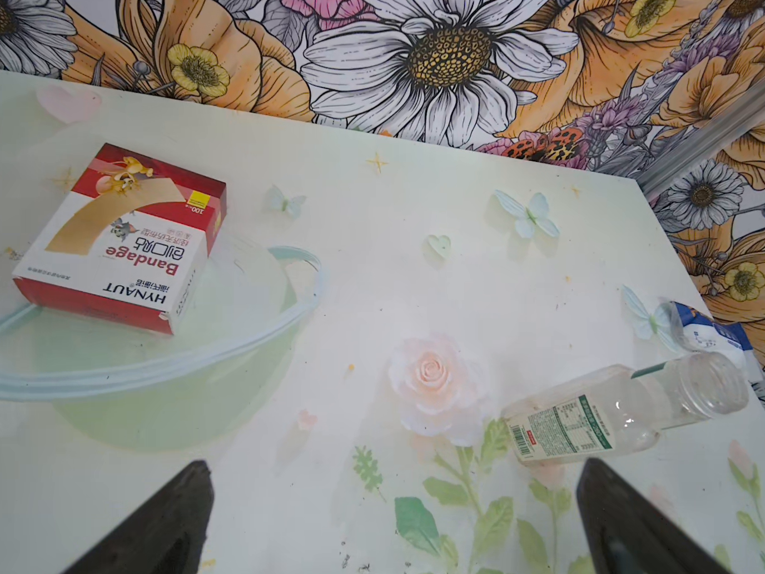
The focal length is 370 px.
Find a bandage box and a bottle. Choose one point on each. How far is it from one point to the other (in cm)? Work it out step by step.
Bandage box: at (113, 262), depth ≈ 28.7 cm
Bottle: at (602, 415), depth ≈ 29.4 cm
Offset across the image ≈ 39.5 cm
Depth offset = 29.4 - 28.7 = 0.7 cm
Straight-line distance = sqrt(offset across the image^2 + depth offset^2) = sqrt(39.5^2 + 0.7^2) = 39.5 cm
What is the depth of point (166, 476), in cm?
27.5
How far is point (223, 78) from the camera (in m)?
0.429
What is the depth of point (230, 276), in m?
0.363
